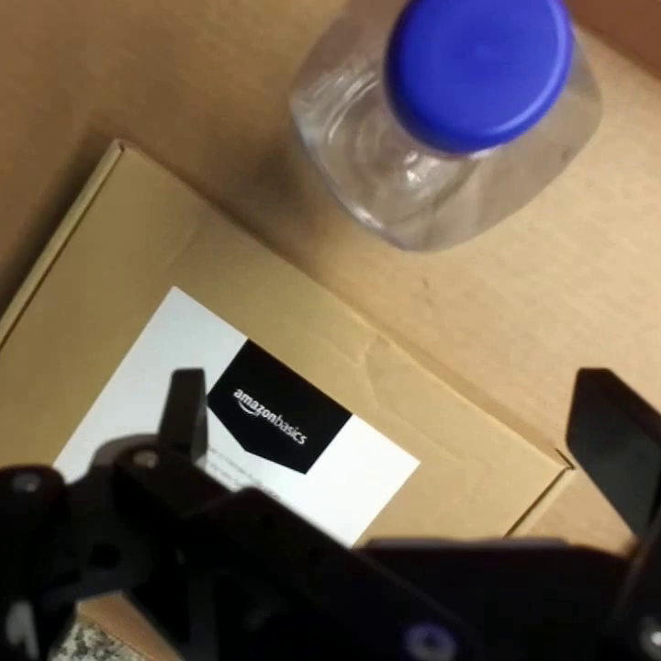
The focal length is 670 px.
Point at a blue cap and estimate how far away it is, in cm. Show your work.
Pixel: (481, 51)
Edge pixels: (386, 76), (567, 76)
Size in the image = 567 - 386 = 181 px
Actual size ~ 2.9 cm
Depth = focal length * actual size / size in the image = 670 * 2.9 / 181 = 10.7 cm
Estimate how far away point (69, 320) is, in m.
0.288
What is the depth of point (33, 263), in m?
0.311
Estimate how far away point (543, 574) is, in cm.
9.1
